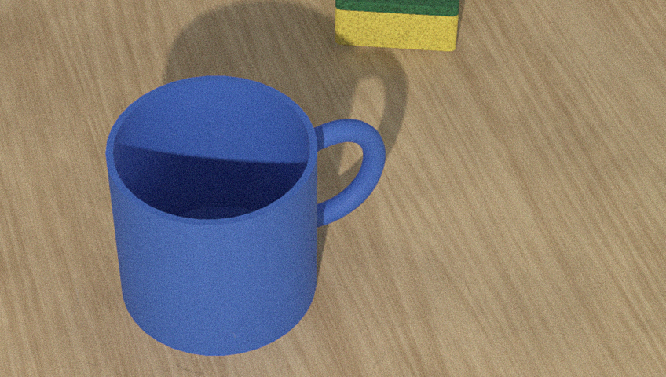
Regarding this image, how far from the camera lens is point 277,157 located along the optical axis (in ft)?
2.473

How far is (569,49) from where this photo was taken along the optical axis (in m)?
0.873

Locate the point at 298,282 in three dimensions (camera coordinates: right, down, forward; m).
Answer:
(-0.015, 0.039, 0.729)

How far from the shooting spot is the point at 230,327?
2.373ft

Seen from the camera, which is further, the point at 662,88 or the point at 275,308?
the point at 662,88

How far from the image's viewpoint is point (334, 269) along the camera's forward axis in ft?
2.527

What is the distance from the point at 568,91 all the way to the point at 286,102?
0.186 metres

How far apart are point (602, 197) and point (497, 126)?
6.5 centimetres

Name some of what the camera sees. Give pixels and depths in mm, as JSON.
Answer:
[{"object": "mug", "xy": [221, 175], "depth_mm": 775}]

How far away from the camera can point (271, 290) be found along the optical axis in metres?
0.716

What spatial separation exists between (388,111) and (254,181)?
0.097m

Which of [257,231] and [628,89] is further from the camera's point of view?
[628,89]

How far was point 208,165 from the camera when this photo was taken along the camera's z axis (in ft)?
2.527

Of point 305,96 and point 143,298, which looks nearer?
point 143,298

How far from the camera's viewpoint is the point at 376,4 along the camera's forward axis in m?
0.851

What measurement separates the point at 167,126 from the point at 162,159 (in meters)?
0.018

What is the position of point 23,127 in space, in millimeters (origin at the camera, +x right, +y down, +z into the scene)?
(-148, -29, 830)

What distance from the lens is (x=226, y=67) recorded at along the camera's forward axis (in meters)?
0.861
